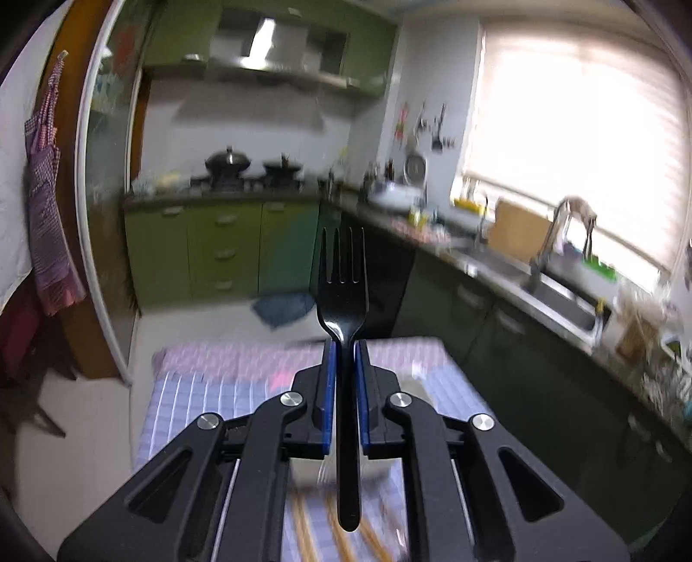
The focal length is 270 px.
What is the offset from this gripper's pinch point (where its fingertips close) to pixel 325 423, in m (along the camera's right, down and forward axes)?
(-0.005, 0.008, -0.058)

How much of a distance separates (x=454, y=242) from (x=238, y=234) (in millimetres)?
1237

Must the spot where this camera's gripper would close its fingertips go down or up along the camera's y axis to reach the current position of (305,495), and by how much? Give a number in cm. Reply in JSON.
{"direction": "down", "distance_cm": 23.5}

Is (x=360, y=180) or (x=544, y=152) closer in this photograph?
(x=544, y=152)

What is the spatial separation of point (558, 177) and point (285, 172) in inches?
65.46

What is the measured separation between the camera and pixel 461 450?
0.208ft

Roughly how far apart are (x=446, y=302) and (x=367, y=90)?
1664mm

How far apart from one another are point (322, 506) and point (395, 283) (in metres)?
1.043

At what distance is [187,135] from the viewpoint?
1.467 metres

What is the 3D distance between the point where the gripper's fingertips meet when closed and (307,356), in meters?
0.391

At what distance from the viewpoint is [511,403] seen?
72.4 cm

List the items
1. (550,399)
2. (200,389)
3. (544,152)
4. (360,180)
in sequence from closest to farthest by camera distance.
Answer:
(200,389)
(550,399)
(544,152)
(360,180)

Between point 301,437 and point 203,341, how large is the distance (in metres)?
1.604

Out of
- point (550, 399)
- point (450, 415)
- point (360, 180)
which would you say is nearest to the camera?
point (450, 415)

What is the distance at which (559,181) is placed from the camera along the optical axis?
0.942m

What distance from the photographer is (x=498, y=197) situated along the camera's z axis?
1.276m

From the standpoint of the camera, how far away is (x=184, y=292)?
1524 mm

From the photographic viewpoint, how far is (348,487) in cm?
7.3

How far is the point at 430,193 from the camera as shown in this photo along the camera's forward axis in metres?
1.608

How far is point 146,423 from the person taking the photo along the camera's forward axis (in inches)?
10.94

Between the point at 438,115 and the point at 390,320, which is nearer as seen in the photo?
the point at 390,320

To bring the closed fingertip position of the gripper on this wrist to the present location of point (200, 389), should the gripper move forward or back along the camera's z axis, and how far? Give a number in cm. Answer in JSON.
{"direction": "forward", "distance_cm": 24.1}

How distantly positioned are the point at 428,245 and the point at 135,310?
5.818 ft

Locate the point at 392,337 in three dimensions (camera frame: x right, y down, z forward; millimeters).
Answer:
(244, 268, 1276)

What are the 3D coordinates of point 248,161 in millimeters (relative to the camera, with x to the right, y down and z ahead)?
(-614, -790, 1529)

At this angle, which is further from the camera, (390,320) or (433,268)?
(390,320)

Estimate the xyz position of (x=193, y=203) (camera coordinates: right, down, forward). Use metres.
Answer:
(-0.856, -0.458, 1.307)
